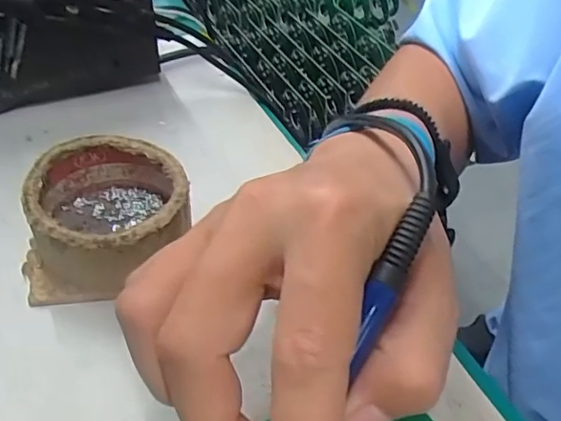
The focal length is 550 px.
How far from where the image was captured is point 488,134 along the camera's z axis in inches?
14.04

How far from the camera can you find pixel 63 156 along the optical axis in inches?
12.23

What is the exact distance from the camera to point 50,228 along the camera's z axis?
0.268m

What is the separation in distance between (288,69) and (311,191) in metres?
0.559

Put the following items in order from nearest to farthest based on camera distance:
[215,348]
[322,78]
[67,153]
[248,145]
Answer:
[215,348], [67,153], [248,145], [322,78]

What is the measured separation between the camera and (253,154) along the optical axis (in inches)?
16.00

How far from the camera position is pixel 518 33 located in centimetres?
29.8

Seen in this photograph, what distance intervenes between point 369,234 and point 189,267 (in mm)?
55

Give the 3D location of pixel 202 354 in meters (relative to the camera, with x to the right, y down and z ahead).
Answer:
(-0.022, 0.040, 0.152)

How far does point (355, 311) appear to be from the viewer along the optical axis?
149 millimetres

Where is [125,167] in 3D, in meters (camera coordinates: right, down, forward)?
(-0.095, -0.026, 0.337)

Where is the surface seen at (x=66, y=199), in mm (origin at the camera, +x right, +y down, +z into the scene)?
(-128, -7, 327)

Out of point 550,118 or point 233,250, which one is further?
point 550,118

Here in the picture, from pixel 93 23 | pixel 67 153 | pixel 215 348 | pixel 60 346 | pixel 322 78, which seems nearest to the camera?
pixel 215 348

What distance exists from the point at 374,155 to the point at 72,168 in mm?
191

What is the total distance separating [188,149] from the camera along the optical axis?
398 mm

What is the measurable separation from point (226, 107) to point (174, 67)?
6.6 cm

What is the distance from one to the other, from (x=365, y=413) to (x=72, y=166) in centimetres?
23.2

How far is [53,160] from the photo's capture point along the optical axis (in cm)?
30.5

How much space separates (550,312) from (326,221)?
21.0cm

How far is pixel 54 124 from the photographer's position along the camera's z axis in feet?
1.278

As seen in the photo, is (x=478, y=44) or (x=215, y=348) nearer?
(x=215, y=348)

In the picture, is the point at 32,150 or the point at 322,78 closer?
the point at 32,150
